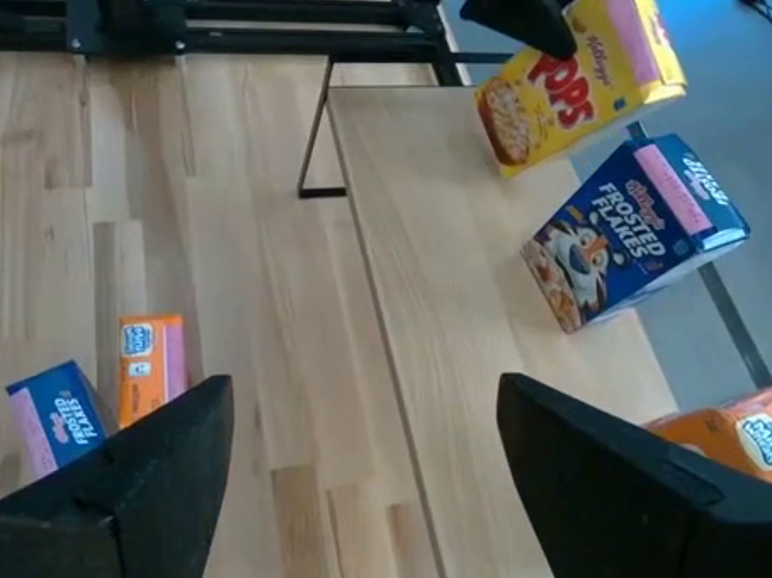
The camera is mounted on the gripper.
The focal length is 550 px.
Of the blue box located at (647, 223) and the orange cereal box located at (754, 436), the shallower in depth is the orange cereal box.
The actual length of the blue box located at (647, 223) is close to 12.6 centimeters.
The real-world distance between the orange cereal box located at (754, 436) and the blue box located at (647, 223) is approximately 12.2 centimeters.
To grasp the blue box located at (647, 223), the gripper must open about 7.7 centimeters.
